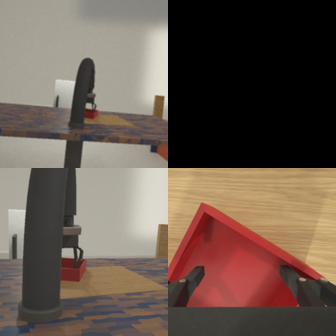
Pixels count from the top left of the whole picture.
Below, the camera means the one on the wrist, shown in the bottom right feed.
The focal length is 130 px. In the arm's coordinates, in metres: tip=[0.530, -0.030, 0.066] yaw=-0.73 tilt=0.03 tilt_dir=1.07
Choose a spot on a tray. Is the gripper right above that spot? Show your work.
Tray: pixel (234, 264)
Spot straight below the gripper: (241, 264)
Offset right in the image ≈ -0.008 m
Offset up in the image ≈ 0.000 m
Image right, in the arm's axes = (cos(yaw), sin(yaw)) = (cos(-0.73), sin(-0.73)) = (0.745, -0.667)
Image up, in the arm's axes = (-sin(yaw), cos(yaw)) = (0.667, 0.745)
Move = offset right × image right + offset up × image up = -0.008 × (0.745, -0.667) + 0.000 × (0.667, 0.745) = (-0.006, 0.005) m
New position = tip + move = (0.530, -0.030) + (-0.006, 0.005) = (0.524, -0.025) m
Distance to move = √((-0.006)² + 0.005²) = 0.008 m
Lined up (within 0.02 m)? 0.008 < 0.02, so yes
